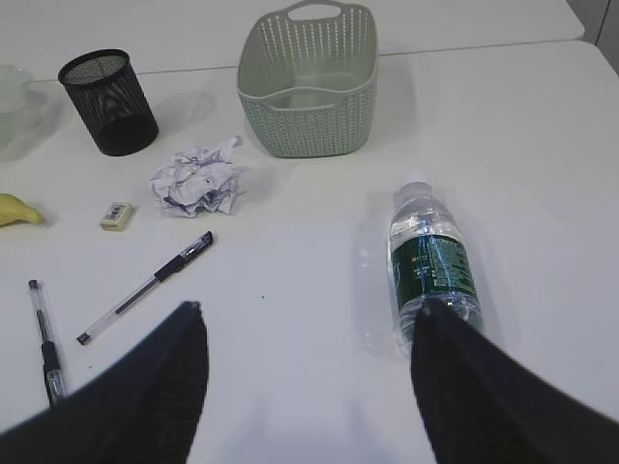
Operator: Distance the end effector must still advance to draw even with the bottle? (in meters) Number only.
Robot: 0.224
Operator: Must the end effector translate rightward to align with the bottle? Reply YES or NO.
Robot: YES
